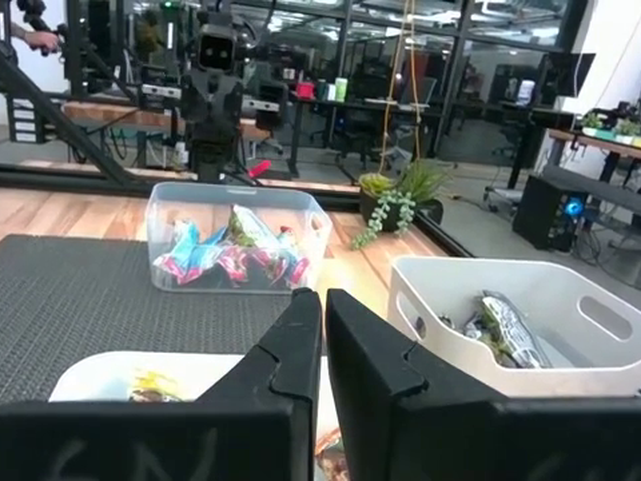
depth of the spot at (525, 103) Somewhere near 3.69 metres.
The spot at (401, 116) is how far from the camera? It's roughly 4.18 metres from the lens.
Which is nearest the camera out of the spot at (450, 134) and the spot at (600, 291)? Going with the spot at (600, 291).
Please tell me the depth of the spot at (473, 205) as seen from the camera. About 3.98 metres.
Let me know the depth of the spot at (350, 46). Around 3.96 metres.
